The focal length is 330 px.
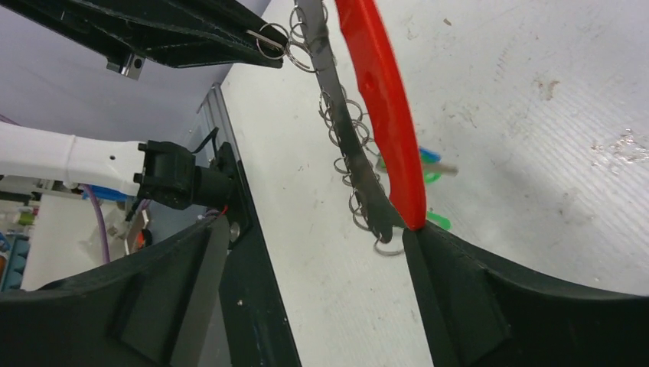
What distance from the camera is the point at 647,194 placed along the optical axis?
0.193 meters

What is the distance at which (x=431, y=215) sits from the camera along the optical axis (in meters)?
0.291

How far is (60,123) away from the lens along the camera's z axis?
0.666m

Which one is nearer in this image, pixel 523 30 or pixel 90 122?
pixel 523 30

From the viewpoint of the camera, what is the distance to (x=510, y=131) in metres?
0.257

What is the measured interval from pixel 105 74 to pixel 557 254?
0.755 metres

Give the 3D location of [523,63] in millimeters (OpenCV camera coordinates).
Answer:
(160, -95, 261)

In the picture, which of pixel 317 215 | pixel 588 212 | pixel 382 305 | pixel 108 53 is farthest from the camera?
pixel 317 215

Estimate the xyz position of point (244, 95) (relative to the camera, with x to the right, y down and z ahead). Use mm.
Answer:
(-144, -163, 617)

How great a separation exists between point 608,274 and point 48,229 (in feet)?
10.013

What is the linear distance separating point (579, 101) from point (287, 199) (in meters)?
0.327

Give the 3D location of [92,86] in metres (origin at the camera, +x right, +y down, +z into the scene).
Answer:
(-0.448, -0.188, 0.642)

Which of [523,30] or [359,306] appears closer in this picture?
[523,30]

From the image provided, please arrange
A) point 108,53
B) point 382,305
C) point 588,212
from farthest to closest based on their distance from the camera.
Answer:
point 382,305 → point 588,212 → point 108,53

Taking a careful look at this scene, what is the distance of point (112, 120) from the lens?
0.705 meters

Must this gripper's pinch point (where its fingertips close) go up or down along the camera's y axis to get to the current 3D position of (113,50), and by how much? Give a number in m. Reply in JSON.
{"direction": "up", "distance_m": 0.095}

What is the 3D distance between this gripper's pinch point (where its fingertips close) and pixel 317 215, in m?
0.252

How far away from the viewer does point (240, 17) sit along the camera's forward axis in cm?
16.8

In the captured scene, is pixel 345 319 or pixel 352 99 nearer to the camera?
pixel 345 319

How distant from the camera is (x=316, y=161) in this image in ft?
1.384

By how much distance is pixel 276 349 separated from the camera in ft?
1.310

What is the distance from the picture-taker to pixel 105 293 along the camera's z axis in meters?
0.066

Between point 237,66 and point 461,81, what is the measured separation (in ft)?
1.630

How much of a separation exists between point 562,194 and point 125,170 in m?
0.476

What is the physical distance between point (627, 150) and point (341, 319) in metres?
0.270

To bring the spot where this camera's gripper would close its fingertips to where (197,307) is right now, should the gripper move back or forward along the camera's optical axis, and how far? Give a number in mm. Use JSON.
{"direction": "back", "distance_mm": 35}

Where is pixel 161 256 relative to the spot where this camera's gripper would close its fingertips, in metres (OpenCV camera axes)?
(-0.042, 0.003, -0.056)
